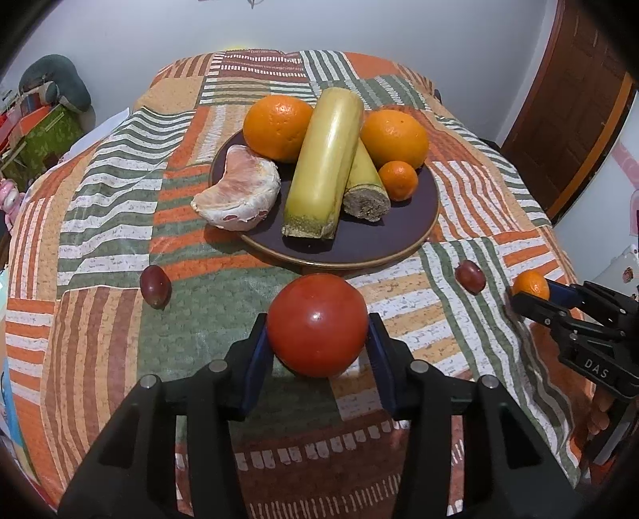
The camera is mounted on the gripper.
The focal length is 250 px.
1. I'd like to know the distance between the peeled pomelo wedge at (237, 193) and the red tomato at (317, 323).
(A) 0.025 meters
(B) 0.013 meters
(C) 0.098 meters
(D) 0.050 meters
(C) 0.098 meters
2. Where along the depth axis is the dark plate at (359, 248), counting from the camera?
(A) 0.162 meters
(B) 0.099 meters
(A) 0.162 meters
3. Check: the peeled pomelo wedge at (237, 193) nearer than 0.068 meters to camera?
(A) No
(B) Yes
(A) No
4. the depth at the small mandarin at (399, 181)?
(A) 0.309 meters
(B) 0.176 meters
(B) 0.176 meters
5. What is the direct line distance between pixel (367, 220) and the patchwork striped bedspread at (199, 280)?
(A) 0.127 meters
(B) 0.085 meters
(A) 0.127 meters
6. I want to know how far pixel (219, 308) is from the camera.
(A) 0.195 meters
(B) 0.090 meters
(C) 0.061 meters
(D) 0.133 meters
(D) 0.133 meters
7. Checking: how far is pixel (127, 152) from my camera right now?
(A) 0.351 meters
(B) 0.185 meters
(B) 0.185 meters
